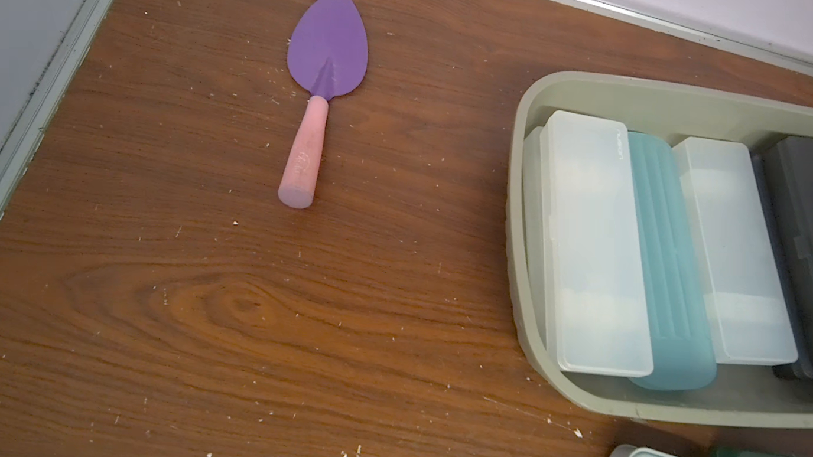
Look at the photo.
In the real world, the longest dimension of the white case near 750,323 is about 19.6 centimeters.
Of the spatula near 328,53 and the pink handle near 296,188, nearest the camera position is the pink handle.
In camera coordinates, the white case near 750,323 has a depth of 33.3 centimeters.
